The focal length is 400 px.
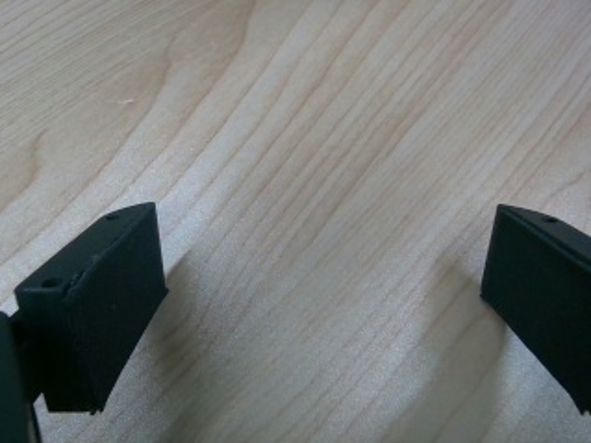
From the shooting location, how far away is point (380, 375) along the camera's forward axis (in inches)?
3.64

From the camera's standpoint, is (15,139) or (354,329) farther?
(15,139)

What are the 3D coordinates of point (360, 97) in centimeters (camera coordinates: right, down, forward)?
(2.1, -4.0, 12.8)

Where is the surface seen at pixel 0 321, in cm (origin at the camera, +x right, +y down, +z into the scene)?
(-4.4, 1.5, 5.8)

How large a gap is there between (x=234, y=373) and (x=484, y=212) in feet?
0.257

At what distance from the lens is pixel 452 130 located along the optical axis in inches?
4.83

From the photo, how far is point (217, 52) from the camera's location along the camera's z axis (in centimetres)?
13.6

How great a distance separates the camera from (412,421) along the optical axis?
88mm

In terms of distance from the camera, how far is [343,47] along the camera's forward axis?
0.138 metres

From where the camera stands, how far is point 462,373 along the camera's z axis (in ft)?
0.305

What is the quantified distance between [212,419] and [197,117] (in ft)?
0.278

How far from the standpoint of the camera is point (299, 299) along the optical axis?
10.0 cm

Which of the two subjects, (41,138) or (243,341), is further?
(41,138)

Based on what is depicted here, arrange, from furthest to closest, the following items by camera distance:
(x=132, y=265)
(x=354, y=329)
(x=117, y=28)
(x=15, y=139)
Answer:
(x=117, y=28) → (x=15, y=139) → (x=354, y=329) → (x=132, y=265)

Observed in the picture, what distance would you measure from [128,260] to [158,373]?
1.29 inches

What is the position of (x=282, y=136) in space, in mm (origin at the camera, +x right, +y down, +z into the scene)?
(-4, -26, 121)

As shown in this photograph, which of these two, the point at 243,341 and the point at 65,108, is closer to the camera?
the point at 243,341

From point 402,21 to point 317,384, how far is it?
0.412ft

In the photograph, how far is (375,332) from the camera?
0.097 metres

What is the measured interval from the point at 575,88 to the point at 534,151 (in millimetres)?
32

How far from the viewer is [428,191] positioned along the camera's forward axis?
4.47 inches

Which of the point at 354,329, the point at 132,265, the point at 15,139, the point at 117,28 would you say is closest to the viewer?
the point at 132,265
